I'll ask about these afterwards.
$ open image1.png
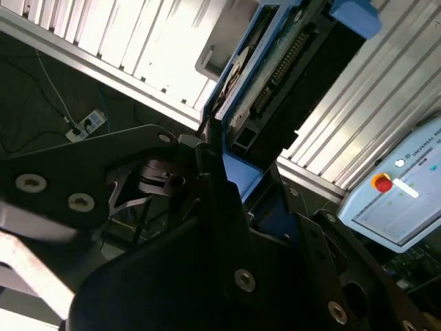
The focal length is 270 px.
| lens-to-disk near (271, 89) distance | 0.11 metres |
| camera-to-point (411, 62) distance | 0.46 metres |
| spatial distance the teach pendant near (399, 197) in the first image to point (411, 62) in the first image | 0.27 metres |
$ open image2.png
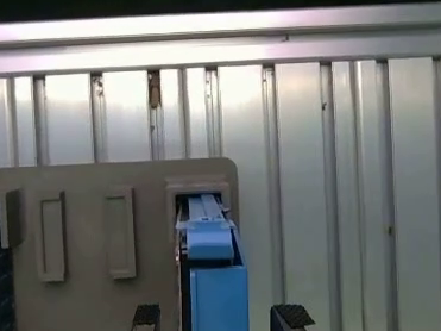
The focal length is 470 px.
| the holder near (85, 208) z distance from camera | 0.31 metres |
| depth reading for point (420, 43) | 0.33 metres |
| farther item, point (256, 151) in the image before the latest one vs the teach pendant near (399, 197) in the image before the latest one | the teach pendant near (399, 197) in the image before the latest one |
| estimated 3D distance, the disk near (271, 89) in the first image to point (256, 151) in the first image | 0.03 metres |
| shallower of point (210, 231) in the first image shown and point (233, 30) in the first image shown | point (210, 231) in the first image shown |
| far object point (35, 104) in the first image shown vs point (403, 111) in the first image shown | point (35, 104) in the first image shown |
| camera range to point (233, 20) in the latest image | 0.32 metres |
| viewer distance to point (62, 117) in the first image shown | 1.36 metres |
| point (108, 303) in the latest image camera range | 0.32 metres |
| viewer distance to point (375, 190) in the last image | 0.34 metres |
